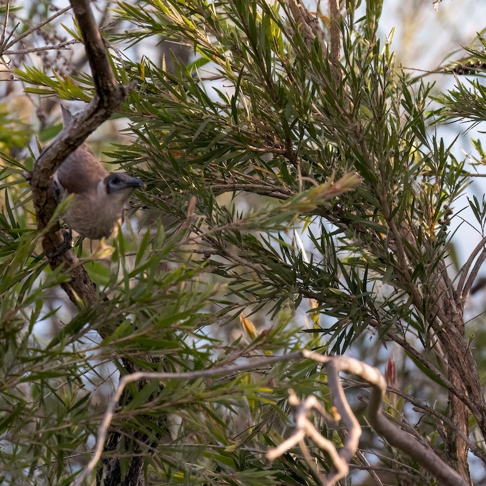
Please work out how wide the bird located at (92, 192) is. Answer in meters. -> 0.10 m
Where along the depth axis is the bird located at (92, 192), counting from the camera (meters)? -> 1.26 m
